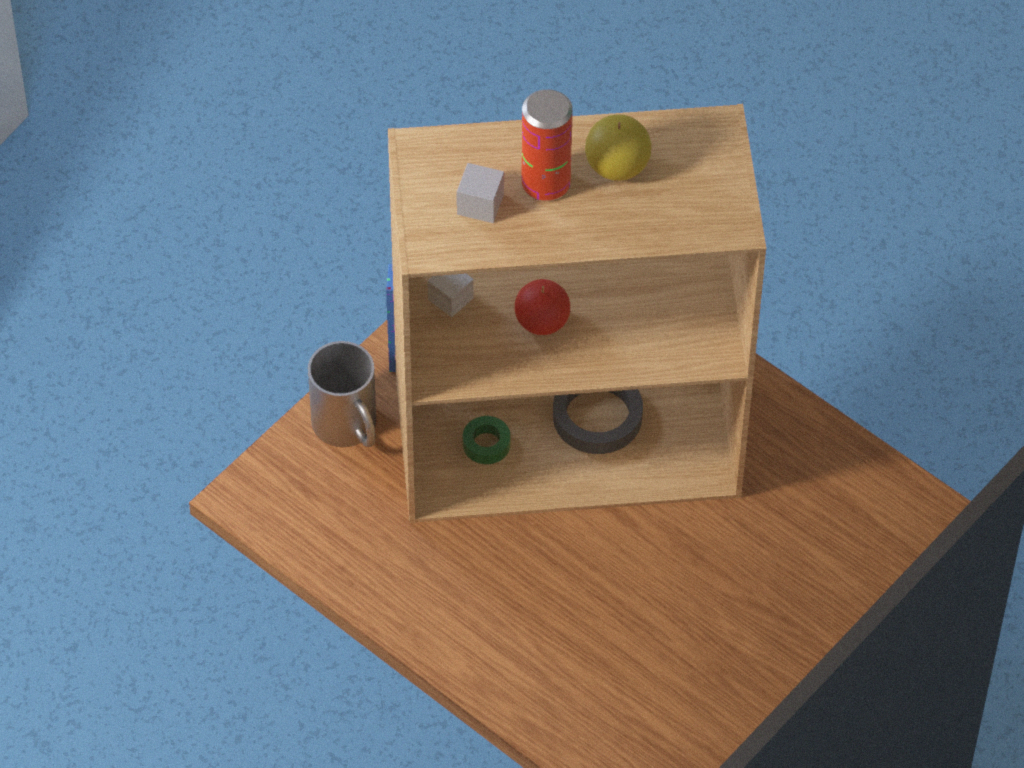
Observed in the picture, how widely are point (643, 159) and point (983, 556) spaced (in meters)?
0.670

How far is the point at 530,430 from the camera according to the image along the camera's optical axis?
4574 mm

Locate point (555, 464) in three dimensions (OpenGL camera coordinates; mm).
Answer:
(51, -95, -4547)

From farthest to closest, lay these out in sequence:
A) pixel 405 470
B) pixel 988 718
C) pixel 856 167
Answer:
1. pixel 856 167
2. pixel 988 718
3. pixel 405 470

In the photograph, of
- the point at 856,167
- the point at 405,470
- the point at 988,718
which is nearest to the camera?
the point at 405,470

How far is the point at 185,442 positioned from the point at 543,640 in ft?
4.041

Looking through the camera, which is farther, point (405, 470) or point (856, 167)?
point (856, 167)

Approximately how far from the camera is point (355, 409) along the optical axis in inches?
177.45

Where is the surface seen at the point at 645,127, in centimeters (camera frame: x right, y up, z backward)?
(14.6, 28.0, -421.4)

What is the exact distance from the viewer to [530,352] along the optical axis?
4.341 metres

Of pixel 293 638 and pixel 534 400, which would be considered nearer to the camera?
pixel 534 400

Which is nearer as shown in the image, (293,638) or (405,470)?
(405,470)

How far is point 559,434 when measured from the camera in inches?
179.80

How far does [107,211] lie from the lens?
5755mm

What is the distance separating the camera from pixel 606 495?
4.522m

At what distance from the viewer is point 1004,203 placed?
5.773 meters

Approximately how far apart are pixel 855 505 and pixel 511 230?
2.101 feet

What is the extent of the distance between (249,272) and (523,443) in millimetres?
1222

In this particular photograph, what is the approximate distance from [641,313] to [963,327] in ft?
4.502

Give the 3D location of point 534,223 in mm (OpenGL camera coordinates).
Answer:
(24, 172, -4139)

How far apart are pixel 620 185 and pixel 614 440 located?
1.521 ft

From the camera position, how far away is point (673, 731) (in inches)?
171.35

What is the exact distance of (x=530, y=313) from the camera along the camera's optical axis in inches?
169.79
